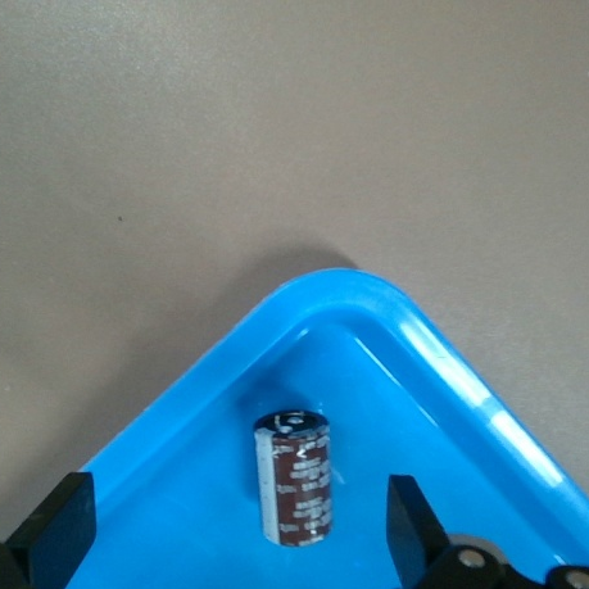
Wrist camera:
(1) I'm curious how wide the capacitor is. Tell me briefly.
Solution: A grasp on the capacitor requires a jaw opening of about 2.9 centimeters.
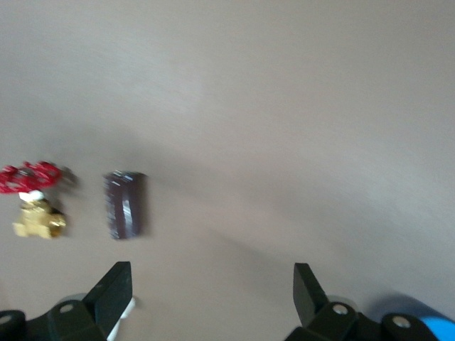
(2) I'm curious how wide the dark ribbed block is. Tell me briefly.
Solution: A grasp on the dark ribbed block requires a jaw opening of about 3.5 centimeters.
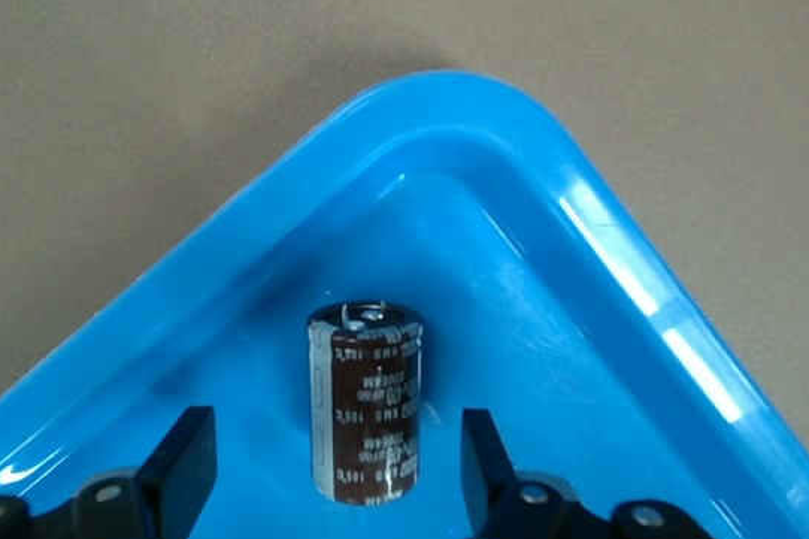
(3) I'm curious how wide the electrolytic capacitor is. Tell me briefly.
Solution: A grasp on the electrolytic capacitor requires a jaw opening of about 2.7 centimeters.
